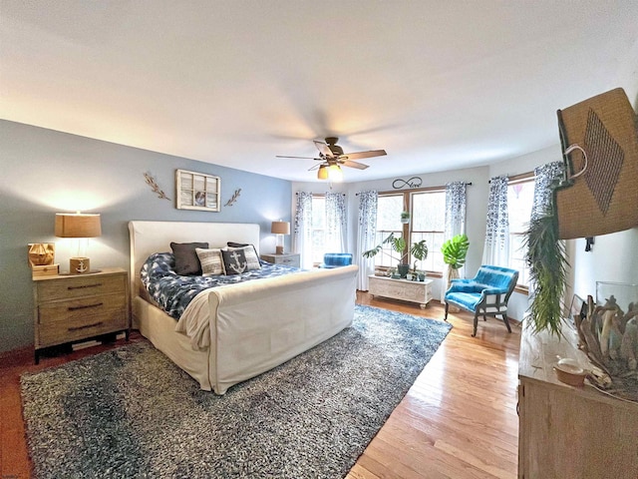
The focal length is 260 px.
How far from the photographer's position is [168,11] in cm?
127

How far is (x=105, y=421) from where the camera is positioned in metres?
1.78

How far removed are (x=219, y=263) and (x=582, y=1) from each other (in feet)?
12.4

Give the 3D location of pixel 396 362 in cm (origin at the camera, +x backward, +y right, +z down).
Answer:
(-265, 79, 126)

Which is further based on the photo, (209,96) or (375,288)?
(375,288)

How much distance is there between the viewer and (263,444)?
162 cm

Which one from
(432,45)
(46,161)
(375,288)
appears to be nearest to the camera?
(432,45)

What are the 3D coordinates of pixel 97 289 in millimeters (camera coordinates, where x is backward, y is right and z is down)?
(-2865, -2461, 559)

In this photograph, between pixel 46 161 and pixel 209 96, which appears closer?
pixel 209 96

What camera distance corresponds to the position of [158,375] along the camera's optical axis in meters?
2.35

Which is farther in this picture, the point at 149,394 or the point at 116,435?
the point at 149,394

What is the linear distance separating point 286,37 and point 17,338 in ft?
13.2

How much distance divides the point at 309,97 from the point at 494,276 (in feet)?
11.7

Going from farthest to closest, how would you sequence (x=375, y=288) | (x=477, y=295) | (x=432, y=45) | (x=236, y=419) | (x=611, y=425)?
(x=375, y=288), (x=477, y=295), (x=236, y=419), (x=432, y=45), (x=611, y=425)

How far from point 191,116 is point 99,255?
2.25 m

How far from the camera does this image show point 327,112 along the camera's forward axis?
2.34 metres

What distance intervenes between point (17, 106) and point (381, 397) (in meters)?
4.07

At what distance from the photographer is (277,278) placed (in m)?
2.52

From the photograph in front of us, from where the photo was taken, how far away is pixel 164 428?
1.73 metres

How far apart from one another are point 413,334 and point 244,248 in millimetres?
2709

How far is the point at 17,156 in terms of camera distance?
8.96 ft

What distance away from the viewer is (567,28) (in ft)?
4.40

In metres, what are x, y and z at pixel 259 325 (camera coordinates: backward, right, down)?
(-2.35, -0.54, 0.79)
